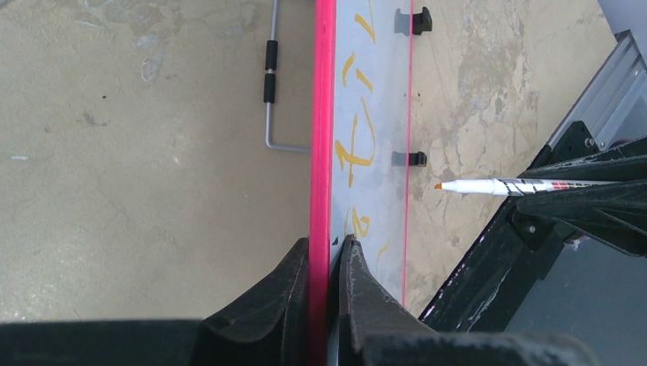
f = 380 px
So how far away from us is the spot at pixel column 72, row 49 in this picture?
303 millimeters.
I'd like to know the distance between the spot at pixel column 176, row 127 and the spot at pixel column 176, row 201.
63 millimeters.
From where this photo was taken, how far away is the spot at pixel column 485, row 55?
464 millimeters.
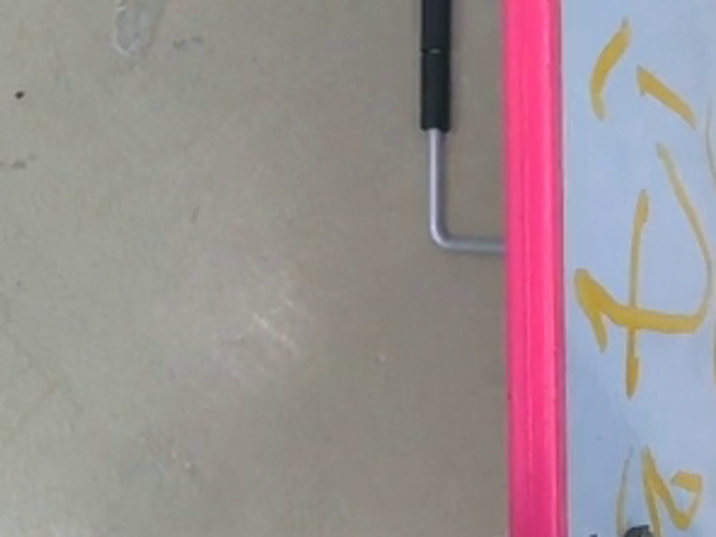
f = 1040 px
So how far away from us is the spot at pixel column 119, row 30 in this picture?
373 millimeters.
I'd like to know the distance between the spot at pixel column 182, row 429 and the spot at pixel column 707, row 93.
225 millimeters.
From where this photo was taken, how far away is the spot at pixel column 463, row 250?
373 millimeters.
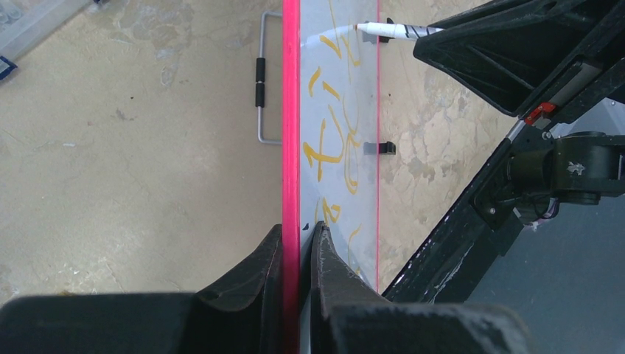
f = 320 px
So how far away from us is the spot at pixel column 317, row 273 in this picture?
91 millimeters.
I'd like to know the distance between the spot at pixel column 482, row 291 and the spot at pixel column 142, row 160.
495 millimeters.
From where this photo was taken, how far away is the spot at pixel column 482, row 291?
478 millimeters.
